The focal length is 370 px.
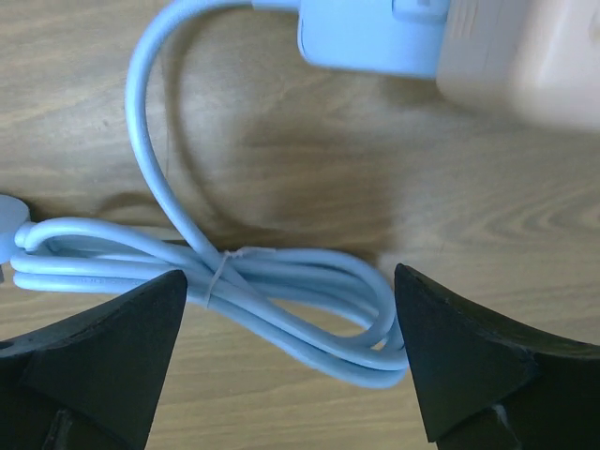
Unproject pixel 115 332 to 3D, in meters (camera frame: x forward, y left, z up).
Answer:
(0.093, 0.047, -0.026)

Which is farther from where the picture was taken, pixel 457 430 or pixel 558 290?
pixel 558 290

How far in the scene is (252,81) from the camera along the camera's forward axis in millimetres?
154

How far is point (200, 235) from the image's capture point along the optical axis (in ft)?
0.535

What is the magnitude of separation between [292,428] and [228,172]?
0.531ft

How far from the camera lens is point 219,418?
0.224 metres

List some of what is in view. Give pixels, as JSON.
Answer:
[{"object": "tied pale-blue cord", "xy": [95, 258]}]

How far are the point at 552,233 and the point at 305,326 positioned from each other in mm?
126

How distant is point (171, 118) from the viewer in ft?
0.527

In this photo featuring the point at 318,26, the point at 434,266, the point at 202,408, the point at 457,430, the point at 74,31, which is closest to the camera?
the point at 457,430

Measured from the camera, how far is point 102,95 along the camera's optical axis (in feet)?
0.517

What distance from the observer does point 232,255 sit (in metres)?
0.175

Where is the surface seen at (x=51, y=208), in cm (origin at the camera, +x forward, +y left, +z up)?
(17.7, 12.1, 0.9)

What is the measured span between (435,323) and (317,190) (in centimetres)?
8.6

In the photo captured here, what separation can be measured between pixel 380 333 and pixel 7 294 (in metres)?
0.194

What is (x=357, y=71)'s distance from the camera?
0.152 metres

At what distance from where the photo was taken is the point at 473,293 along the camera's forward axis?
7.43 inches
